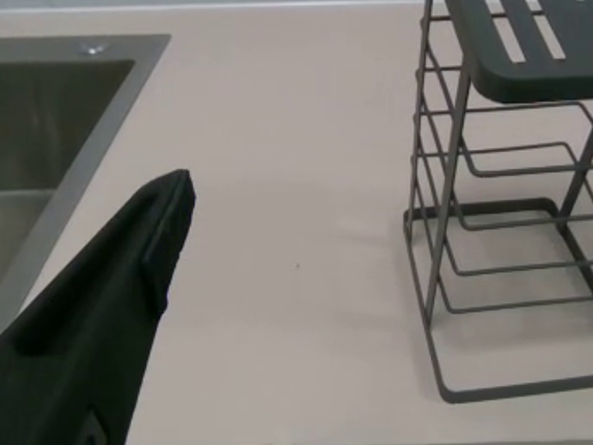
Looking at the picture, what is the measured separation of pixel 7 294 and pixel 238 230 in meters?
0.158

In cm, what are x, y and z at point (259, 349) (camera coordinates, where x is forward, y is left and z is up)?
(35.4, 2.2, -7.8)

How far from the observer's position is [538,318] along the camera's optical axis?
0.343m

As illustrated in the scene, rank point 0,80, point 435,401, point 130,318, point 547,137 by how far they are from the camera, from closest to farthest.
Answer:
point 130,318, point 435,401, point 547,137, point 0,80

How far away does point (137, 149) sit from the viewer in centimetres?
51.9

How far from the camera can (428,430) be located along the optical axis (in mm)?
303

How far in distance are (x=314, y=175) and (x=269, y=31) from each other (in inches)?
10.97

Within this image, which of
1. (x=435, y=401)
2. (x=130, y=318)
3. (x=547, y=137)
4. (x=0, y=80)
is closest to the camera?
(x=130, y=318)

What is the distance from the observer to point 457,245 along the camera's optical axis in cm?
39.2

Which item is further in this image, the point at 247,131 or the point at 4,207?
the point at 4,207

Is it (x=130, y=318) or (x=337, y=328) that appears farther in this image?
(x=337, y=328)

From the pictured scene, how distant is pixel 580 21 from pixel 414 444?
22.3cm

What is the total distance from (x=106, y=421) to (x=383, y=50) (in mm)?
591

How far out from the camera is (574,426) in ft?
0.961

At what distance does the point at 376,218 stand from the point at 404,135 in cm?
11.2

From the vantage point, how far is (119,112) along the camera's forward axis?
56.5 cm

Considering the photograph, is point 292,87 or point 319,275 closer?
point 319,275

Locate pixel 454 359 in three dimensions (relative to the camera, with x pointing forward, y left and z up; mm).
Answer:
(330, -95, -83)

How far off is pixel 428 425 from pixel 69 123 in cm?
54.9

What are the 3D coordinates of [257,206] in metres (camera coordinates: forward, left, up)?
(0.451, 0.029, 0.012)

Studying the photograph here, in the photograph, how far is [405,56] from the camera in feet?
2.002

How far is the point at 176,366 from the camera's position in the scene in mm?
352

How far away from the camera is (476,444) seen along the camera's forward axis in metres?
0.295
